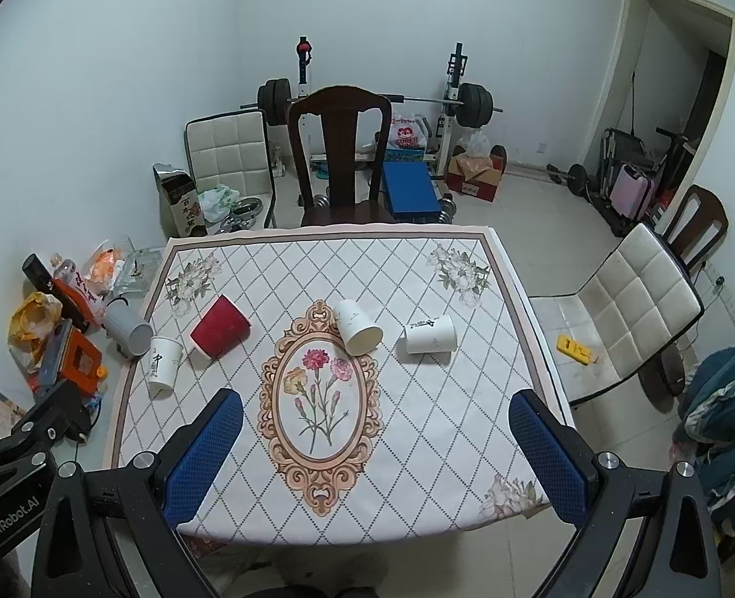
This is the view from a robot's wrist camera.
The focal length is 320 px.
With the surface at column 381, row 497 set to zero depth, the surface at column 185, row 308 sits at 0.22 m.
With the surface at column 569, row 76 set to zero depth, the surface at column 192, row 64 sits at -0.71 m.
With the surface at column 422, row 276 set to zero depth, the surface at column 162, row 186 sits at 0.31 m.
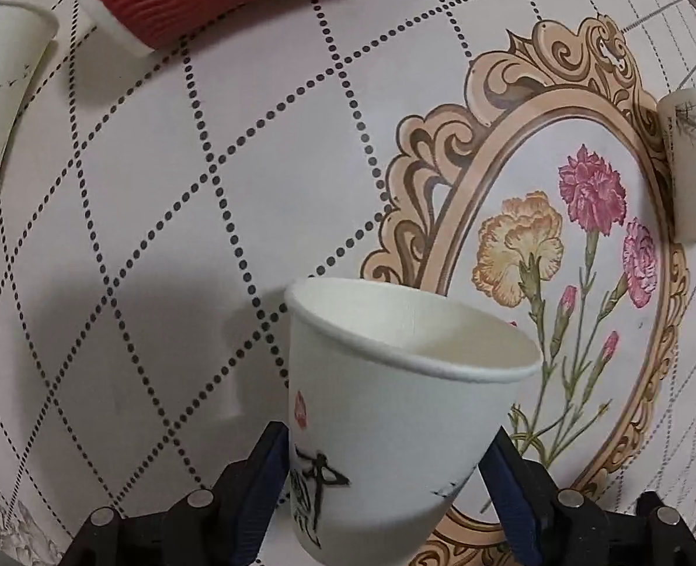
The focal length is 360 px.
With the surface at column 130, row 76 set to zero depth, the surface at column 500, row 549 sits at 0.03 m.
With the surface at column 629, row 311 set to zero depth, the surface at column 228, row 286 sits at -0.02 m.
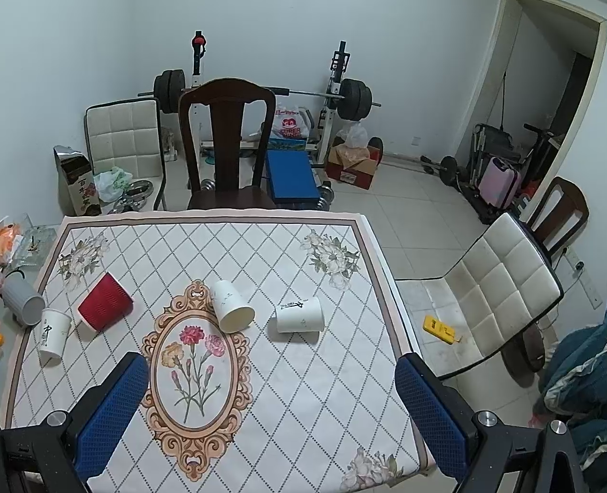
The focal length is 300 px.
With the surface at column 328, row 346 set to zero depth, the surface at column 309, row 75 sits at 1.52 m.
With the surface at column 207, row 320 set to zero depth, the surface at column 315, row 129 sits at 1.85 m.
